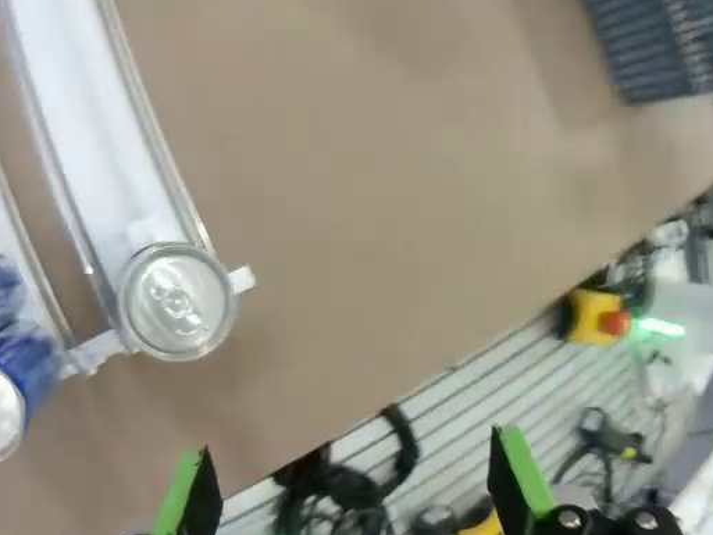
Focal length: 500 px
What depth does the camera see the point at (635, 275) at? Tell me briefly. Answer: The point at (635, 275) sits about 0.791 m away.
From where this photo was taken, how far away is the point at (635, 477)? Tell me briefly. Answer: Roughly 0.816 m.
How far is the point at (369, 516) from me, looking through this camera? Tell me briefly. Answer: The depth is 0.551 m.
